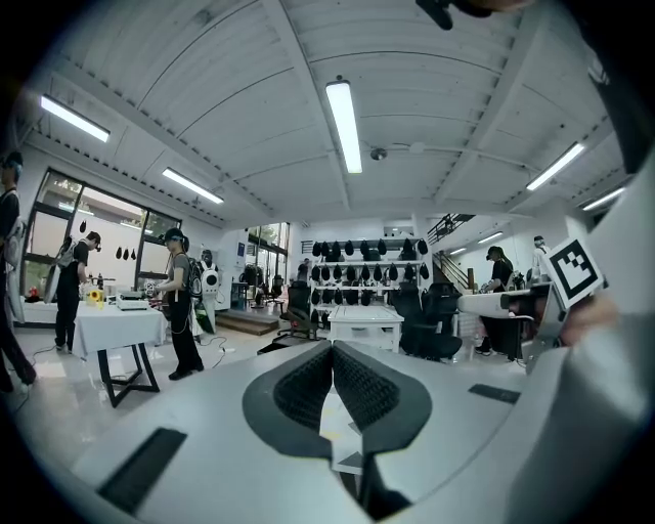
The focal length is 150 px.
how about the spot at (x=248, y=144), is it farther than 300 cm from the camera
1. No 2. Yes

1

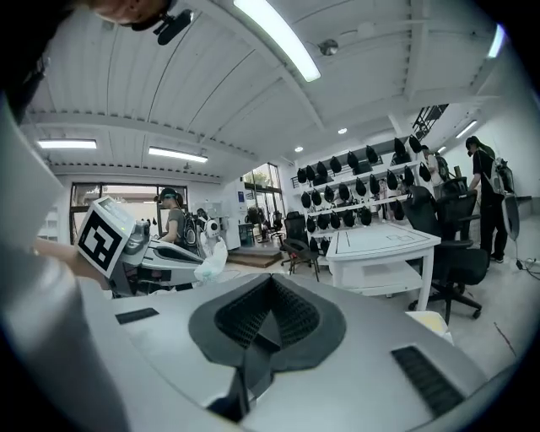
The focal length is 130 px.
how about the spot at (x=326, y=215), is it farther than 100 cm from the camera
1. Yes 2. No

1

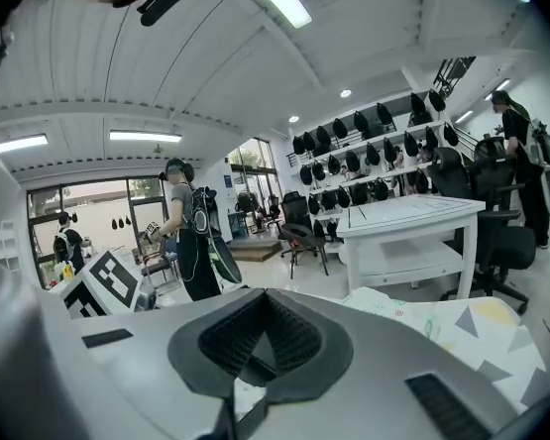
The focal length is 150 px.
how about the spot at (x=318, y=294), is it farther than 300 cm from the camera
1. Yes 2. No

2

